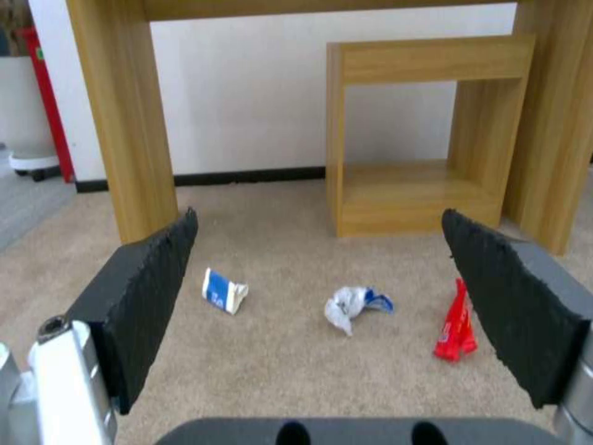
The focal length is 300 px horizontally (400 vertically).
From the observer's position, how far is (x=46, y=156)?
1.600 m

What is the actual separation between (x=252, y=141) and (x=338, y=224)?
0.608m

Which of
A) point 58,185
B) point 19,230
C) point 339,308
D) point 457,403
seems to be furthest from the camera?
point 58,185

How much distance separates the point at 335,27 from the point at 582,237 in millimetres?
1091

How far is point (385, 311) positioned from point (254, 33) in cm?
104.5

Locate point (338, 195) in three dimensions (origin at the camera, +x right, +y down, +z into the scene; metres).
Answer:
(0.141, -0.066, 0.997)

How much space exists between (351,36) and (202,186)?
87.4cm

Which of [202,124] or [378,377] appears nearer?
[378,377]

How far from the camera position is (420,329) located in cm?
70.2

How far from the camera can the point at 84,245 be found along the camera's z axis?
3.499ft

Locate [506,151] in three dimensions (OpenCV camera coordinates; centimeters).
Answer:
(68.8, -17.3, 95.6)

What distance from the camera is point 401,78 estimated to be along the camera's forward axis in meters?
0.898

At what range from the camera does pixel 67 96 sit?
1335 millimetres

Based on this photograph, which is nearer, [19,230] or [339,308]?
[339,308]

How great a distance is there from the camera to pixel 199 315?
77.0cm

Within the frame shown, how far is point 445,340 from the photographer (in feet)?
2.119

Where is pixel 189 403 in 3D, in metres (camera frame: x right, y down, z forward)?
(-0.214, 0.272, 0.582)

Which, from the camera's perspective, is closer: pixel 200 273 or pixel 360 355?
pixel 360 355

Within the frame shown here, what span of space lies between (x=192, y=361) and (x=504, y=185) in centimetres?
104.3

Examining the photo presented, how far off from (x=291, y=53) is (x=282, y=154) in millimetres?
347

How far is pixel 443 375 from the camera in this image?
0.606m

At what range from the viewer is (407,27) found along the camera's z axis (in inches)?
51.06

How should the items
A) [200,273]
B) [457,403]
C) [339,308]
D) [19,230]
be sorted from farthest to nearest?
[19,230]
[200,273]
[339,308]
[457,403]
